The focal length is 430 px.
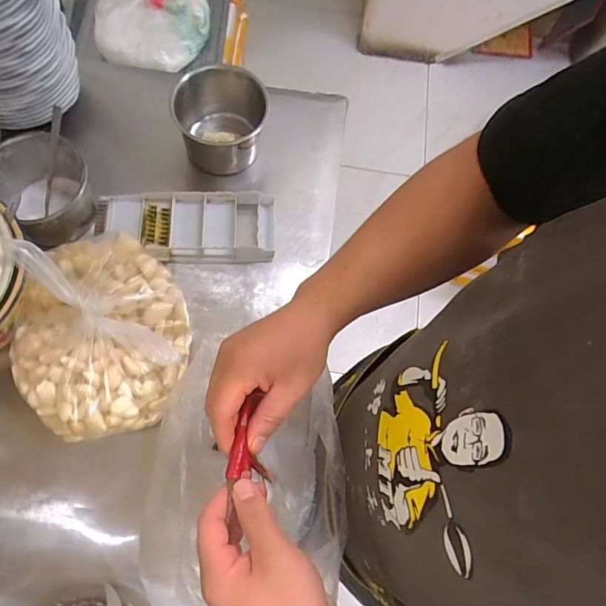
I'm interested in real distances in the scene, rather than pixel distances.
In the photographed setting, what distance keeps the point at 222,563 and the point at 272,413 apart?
11.2cm

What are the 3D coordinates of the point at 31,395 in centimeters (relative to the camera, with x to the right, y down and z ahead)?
(-31.2, 10.6, 45.4)

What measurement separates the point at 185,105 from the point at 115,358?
41.1 cm

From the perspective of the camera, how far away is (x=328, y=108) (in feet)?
2.42

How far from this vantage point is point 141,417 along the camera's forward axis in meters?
0.48

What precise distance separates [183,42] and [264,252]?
0.56 m

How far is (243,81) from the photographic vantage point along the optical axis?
0.65 meters

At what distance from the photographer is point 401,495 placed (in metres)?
0.30

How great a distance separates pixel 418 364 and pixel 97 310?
363 millimetres

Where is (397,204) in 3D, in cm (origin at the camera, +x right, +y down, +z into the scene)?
(7.6, -8.0, 38.1)

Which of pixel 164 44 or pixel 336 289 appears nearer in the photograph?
pixel 336 289

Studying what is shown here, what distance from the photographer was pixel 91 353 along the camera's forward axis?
0.47m

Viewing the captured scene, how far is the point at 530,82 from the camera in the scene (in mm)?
2111

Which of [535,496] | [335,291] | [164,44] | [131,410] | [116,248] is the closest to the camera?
[535,496]

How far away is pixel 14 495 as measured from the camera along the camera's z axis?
567 millimetres

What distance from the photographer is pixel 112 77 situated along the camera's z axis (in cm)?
76.3

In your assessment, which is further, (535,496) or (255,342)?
(255,342)

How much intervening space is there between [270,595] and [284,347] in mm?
171

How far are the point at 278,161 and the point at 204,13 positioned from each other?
0.48 meters

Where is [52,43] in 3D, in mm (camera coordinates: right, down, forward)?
(-327, -335, 562)

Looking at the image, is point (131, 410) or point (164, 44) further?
point (164, 44)

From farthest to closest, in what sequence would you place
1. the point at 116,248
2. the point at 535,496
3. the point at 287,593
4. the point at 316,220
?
the point at 316,220, the point at 116,248, the point at 287,593, the point at 535,496

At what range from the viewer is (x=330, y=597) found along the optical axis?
1.193ft
